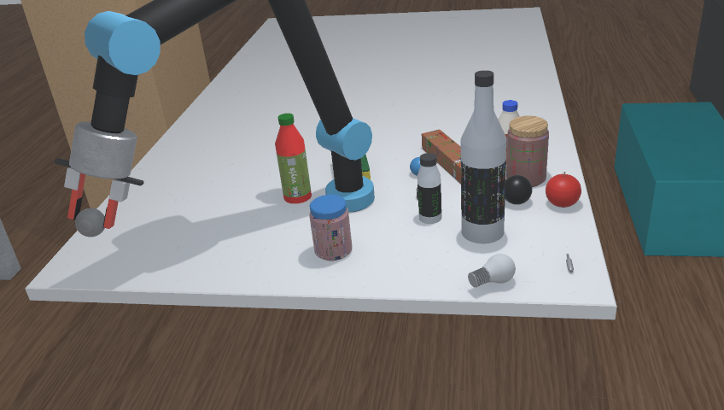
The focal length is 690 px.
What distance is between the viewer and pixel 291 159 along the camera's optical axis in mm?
1332

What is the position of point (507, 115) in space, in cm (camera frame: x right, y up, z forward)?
(29.2, 17.9, 137.6)

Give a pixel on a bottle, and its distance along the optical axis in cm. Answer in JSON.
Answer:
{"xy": [429, 190], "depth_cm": 124.2}

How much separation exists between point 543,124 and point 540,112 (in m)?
0.364

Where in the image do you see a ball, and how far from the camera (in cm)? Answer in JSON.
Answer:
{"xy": [90, 222], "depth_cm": 99.4}

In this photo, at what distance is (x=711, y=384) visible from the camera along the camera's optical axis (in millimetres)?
1707

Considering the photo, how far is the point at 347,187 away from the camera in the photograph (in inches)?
52.31

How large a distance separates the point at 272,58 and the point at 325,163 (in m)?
0.779

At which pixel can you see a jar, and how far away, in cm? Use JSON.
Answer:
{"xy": [528, 149], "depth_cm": 131.4}

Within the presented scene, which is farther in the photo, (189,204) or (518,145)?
(189,204)

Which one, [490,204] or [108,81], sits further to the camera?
[490,204]

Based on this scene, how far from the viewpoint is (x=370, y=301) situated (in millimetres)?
1110

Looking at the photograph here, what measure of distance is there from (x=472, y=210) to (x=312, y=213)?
0.907 feet

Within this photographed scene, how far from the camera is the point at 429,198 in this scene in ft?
4.105

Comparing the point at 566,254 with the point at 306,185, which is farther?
the point at 306,185

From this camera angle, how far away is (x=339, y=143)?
1260mm

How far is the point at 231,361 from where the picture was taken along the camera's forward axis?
6.296 ft

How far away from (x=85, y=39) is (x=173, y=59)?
46.33 inches

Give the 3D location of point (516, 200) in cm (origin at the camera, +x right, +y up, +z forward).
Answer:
(29.1, 0.9, 128.5)

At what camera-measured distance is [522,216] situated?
127.5 cm
